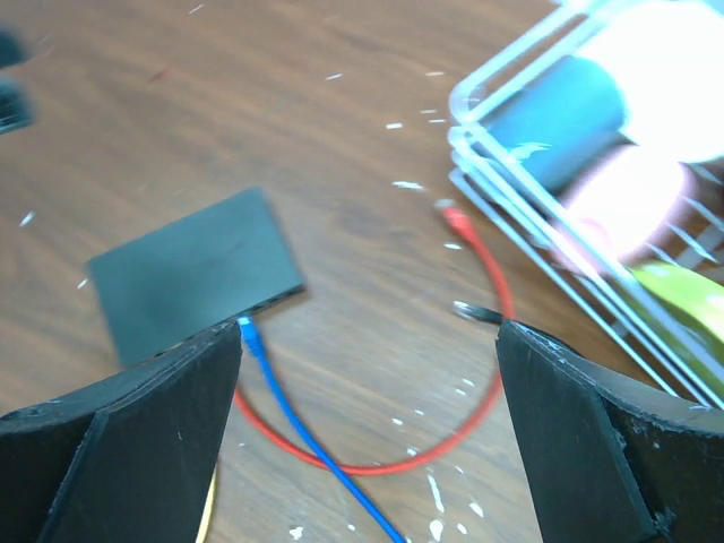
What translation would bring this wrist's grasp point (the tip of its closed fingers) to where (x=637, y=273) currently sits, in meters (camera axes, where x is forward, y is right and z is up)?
(0.123, 0.166, 0.021)

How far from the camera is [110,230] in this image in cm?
40.7

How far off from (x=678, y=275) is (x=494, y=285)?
0.16 meters

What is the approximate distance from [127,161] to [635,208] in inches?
17.28

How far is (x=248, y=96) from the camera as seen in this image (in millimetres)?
445

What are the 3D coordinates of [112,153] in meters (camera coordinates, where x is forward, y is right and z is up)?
(0.428, -0.251, 0.121)

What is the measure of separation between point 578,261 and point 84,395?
0.31m

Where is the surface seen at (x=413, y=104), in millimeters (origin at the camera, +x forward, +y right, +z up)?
(443, 42, 173)

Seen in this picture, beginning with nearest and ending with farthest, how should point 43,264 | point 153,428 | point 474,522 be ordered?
point 153,428
point 474,522
point 43,264

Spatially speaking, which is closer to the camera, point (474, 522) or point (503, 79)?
point (474, 522)

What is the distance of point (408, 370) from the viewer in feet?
1.23

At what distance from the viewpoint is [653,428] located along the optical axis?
0.220 feet

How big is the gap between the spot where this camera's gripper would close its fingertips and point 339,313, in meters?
0.24

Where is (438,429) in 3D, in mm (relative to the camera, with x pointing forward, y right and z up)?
(363, 55, -123)

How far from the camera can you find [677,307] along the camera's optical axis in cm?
24.2

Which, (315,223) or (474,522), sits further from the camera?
(315,223)

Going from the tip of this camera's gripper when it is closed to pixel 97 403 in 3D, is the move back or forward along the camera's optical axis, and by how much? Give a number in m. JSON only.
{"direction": "back", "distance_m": 0.068}

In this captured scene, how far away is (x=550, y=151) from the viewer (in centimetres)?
32.9

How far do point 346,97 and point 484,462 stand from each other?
360mm

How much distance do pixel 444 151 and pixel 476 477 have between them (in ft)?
0.96

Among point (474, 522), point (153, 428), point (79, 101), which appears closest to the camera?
point (153, 428)

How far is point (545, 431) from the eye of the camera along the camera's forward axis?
4.24 inches

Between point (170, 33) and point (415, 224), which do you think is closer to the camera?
point (415, 224)

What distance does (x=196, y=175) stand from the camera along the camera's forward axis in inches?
16.58

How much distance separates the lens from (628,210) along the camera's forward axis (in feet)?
0.99

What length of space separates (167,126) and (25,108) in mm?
314

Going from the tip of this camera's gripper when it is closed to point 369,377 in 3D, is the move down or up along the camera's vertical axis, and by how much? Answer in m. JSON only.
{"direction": "down", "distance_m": 0.065}
